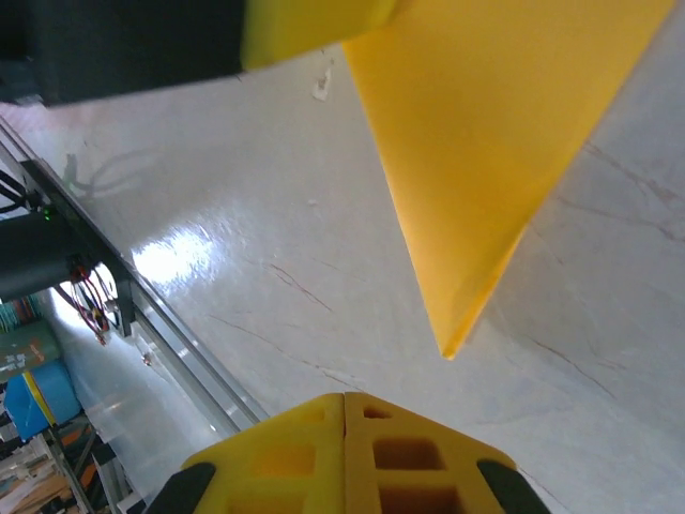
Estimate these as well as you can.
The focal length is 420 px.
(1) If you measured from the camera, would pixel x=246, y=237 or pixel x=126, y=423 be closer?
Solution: pixel x=246, y=237
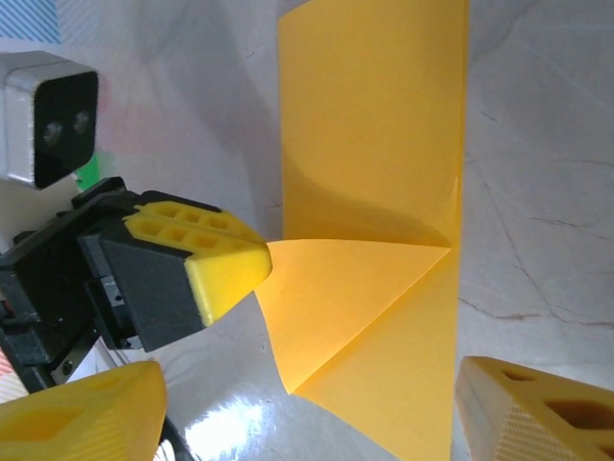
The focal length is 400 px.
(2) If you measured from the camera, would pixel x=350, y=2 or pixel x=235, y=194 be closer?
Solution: pixel x=350, y=2
